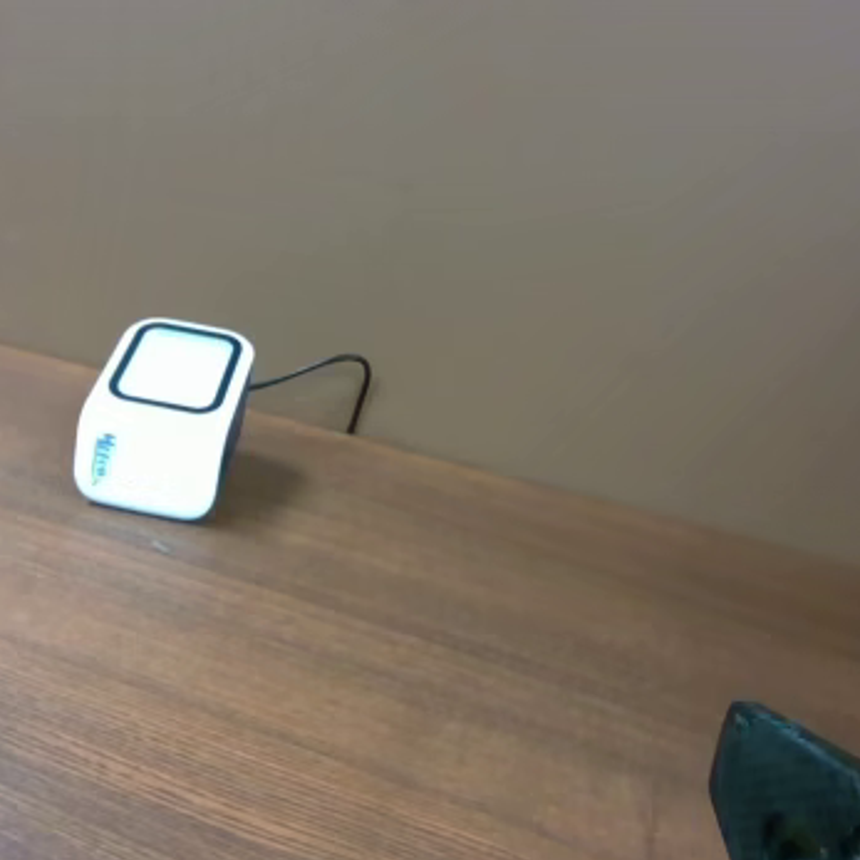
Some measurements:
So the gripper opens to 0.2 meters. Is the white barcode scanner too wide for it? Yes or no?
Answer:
no
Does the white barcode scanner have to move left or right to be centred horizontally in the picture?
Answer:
right
